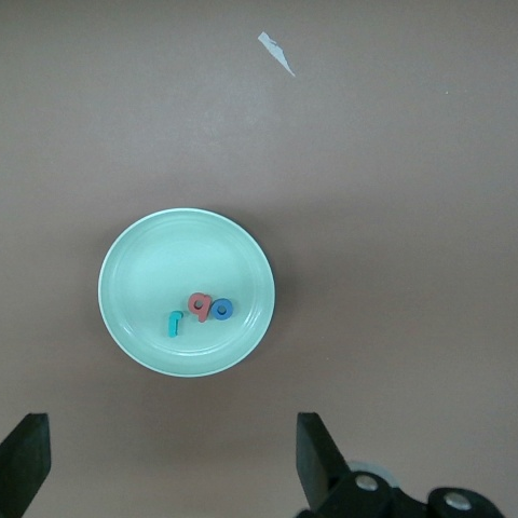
the green plate seen at (174, 254) distance (gripper tips) = 322 mm.
